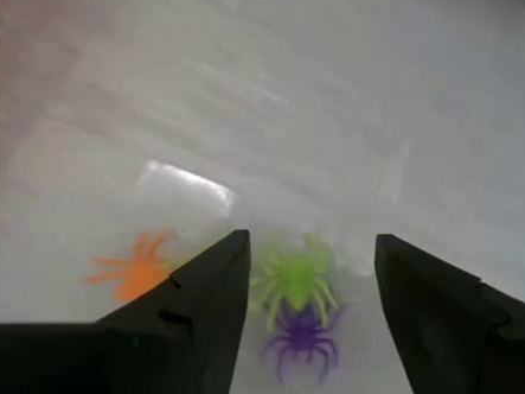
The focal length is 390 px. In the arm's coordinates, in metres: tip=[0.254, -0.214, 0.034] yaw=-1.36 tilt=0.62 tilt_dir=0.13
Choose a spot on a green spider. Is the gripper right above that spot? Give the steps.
Green spider: pixel (295, 269)
Going straight down, the gripper lands at: (306, 254)
Error right in the image ≈ -0.004 m
Error up in the image ≈ -0.005 m
Image right, in the arm's axes = (cos(yaw), sin(yaw)) = (cos(-1.36), sin(-1.36)) = (0.209, -0.978)
Image up, in the arm's axes = (-sin(yaw), cos(yaw)) = (0.978, 0.209)
Move = error right × image right + error up × image up = -0.004 × (0.209, -0.978) + (-0.005) × (0.978, 0.209) = (-0.006, 0.003) m
Target = tip + move = (0.254, -0.214) + (-0.006, 0.003) = (0.248, -0.211) m
Length of the move = √((-0.006)² + 0.003²) = 0.007 m
Lined up (within 0.02 m)? 0.007 < 0.02, so yes
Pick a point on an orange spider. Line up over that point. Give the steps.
Orange spider: pixel (146, 273)
Going straight down, the gripper lands at: (306, 254)
Error right in the image ≈ -0.057 m
Error up in the image ≈ -0.007 m
Image right, in the arm's axes = (cos(yaw), sin(yaw)) = (cos(-1.36), sin(-1.36)) = (0.209, -0.978)
Image up, in the arm's axes = (-sin(yaw), cos(yaw)) = (0.978, 0.209)
Move = error right × image right + error up × image up = -0.057 × (0.209, -0.978) + (-0.007) × (0.978, 0.209) = (-0.019, 0.054) m
Target = tip + move = (0.254, -0.214) + (-0.019, 0.054) = (0.235, -0.160) m
Length of the move = √((-0.019)² + 0.054²) = 0.057 m
Lined up to begin with (within 0.02 m)? 0.057 ≥ 0.02, so no
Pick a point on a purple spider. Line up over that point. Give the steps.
Purple spider: pixel (301, 328)
Going straight down, the gripper lands at: (306, 254)
Error right in the image ≈ -0.001 m
Error up in the image ≈ -0.025 m
Image right, in the arm's axes = (cos(yaw), sin(yaw)) = (cos(-1.36), sin(-1.36)) = (0.209, -0.978)
Image up, in the arm's axes = (-sin(yaw), cos(yaw)) = (0.978, 0.209)
Move = error right × image right + error up × image up = -0.001 × (0.209, -0.978) + (-0.025) × (0.978, 0.209) = (-0.025, -0.004) m
Target = tip + move = (0.254, -0.214) + (-0.025, -0.004) = (0.229, -0.218) m
Length of the move = √((-0.025)² + (-0.004)²) = 0.025 m
Lined up to begin with (within 0.02 m)? 0.025 ≥ 0.02, so no
